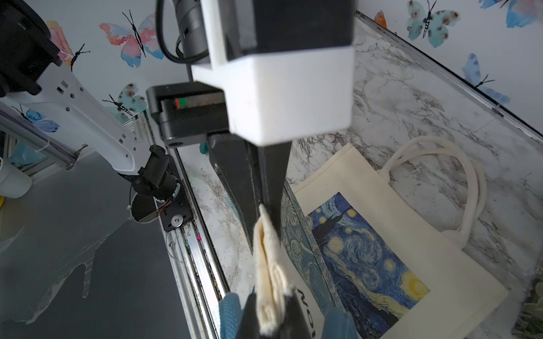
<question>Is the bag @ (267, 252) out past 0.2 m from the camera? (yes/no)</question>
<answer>no</answer>
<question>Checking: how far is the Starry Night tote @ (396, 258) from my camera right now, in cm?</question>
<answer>43.1 cm</answer>
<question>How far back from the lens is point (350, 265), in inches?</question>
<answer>17.2 in</answer>
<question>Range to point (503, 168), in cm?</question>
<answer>48.7 cm</answer>
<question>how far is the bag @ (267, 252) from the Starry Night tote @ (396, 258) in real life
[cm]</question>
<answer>42.7 cm</answer>
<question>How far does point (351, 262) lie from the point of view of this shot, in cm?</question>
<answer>43.9 cm</answer>
